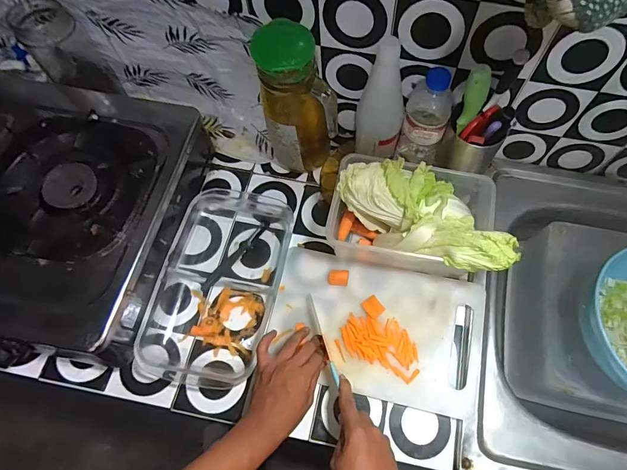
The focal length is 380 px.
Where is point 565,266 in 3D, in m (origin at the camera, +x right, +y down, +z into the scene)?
(0.389, 0.048, 0.553)

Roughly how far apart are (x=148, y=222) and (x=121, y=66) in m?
0.325

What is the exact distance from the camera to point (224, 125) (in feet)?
2.399

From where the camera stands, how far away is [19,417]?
1.252m

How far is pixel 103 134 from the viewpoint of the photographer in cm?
57.6

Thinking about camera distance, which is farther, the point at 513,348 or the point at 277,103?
the point at 513,348

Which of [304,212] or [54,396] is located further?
[54,396]

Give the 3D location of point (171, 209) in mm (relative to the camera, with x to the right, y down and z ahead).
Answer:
(-209, -38, 593)

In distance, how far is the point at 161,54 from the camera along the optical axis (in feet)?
2.116

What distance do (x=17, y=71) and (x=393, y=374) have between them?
0.778m

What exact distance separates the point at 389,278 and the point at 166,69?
0.515m

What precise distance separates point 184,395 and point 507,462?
0.456 m

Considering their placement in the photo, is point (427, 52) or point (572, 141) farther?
point (572, 141)

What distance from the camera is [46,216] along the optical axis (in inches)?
21.43

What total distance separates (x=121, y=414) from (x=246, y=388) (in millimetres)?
902

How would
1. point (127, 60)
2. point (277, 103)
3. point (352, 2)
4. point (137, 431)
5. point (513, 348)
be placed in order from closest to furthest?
point (352, 2) < point (277, 103) < point (513, 348) < point (127, 60) < point (137, 431)

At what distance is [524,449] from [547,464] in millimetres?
33

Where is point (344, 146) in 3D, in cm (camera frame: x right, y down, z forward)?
(5.8, -16.1, 68.9)

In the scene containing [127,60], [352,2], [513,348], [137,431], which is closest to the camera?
[352,2]

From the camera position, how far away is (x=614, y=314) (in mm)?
489

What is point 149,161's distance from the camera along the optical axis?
572mm

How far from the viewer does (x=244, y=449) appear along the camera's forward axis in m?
0.441

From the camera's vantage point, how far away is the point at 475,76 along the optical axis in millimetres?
381
